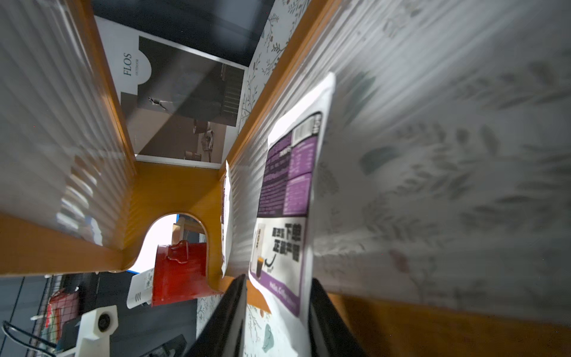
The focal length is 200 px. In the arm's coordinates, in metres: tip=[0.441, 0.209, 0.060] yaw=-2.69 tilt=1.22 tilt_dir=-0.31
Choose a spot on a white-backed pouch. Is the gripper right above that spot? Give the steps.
White-backed pouch: at (280, 269)
Spot straight below the gripper: (290, 287)
Error right in the image: about -0.012 m
Error up in the image: about 0.006 m
Image right, in the arm's axes = (cos(yaw), sin(yaw)) = (cos(-2.69), sin(-2.69)) = (-0.900, -0.436)
Image up, in the arm's axes = (-sin(yaw), cos(yaw)) = (0.436, -0.900)
Move = error right * image right + error up * image up = -0.012 * (-0.900, -0.436) + 0.006 * (0.436, -0.900) = (0.013, 0.000) m
Goal = tip + move = (0.441, 0.209) + (0.013, 0.000) = (0.454, 0.209) m
Length of the move = sqrt(0.013^2 + 0.000^2) = 0.013 m
Lined up (within 0.02 m)? 0.013 < 0.02, so yes
